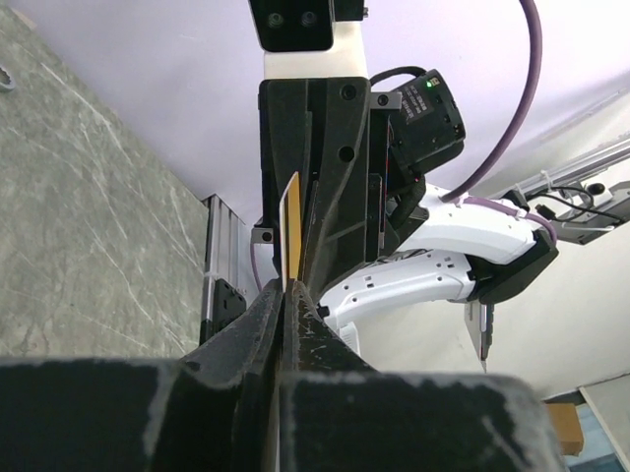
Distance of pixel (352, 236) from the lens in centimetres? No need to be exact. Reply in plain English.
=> Seen from the camera, pixel (352, 236) lies at a depth of 23 cm.
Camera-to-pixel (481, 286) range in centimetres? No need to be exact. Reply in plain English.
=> The image puts pixel (481, 286) at a depth of 52 cm.
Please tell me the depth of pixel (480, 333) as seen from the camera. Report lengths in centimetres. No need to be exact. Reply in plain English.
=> Pixel (480, 333) appears at a camera distance of 73 cm.
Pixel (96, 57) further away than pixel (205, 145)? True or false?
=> false
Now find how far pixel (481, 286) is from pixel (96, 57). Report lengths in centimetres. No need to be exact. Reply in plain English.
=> Measured point to point, pixel (96, 57) and pixel (481, 286) are 58 cm apart.
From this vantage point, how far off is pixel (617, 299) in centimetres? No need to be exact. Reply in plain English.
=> From the look of it, pixel (617, 299) is 166 cm from the camera.
